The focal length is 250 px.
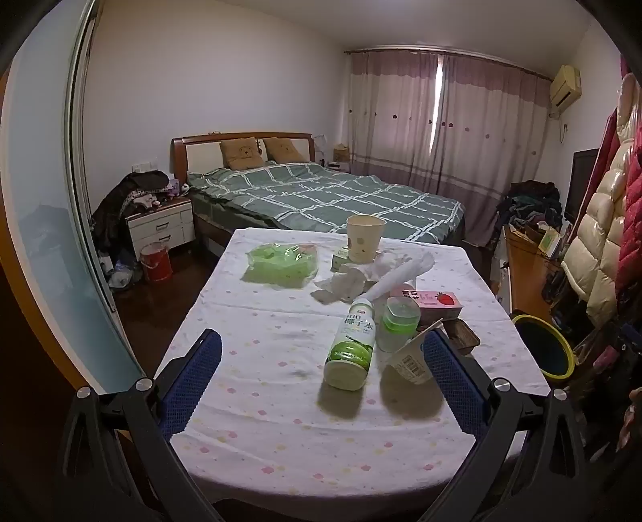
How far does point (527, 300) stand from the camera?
77.1 cm

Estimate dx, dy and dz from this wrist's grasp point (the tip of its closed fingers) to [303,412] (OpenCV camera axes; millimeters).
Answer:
(-17, 134, 117)

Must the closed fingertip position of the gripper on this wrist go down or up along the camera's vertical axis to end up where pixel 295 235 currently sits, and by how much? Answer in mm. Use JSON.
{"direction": "up", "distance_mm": 111}

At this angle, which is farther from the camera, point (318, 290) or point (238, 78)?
point (238, 78)

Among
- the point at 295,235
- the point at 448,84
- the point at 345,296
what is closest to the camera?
the point at 345,296

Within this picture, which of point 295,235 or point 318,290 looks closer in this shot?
point 318,290

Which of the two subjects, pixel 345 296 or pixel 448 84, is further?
pixel 448 84

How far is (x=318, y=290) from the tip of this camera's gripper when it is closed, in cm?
33.1

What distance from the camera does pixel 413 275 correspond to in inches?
13.36

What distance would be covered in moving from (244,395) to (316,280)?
0.279 meters

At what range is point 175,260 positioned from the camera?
73.75 inches

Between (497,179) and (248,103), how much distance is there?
10.048 ft

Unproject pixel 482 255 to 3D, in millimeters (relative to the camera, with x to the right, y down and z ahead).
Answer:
(1984, -107, 2510)

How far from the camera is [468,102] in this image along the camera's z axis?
2.175m

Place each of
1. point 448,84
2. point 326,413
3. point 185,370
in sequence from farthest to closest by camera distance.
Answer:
point 448,84, point 326,413, point 185,370

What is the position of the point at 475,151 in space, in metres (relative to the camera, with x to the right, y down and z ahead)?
(1.957, -1.408, 2.396)

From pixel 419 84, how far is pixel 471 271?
324.3 centimetres

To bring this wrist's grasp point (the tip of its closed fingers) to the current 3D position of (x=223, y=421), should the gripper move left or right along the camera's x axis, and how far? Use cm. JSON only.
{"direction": "left", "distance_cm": 10.7}

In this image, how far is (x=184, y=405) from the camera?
2.68 inches

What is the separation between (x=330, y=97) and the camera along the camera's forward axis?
3.078m

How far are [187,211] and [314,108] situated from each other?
91.50 inches

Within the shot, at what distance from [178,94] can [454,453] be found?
271.5cm

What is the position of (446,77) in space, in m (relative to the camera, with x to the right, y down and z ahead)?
(1.663, -2.439, 2.192)

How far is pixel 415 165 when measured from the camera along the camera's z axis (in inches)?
116.35

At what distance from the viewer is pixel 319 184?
2.183 metres

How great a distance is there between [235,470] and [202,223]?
1.965 meters

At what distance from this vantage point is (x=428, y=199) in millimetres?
2048
